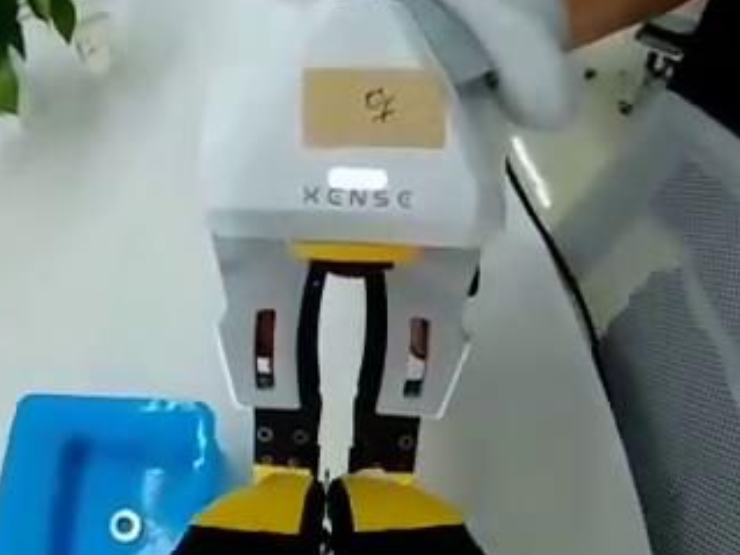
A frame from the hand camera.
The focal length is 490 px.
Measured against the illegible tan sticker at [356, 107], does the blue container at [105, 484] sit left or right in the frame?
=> left
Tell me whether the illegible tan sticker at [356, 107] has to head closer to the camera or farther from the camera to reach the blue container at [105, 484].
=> farther
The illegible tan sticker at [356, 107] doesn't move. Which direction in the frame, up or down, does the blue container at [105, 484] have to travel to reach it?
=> up
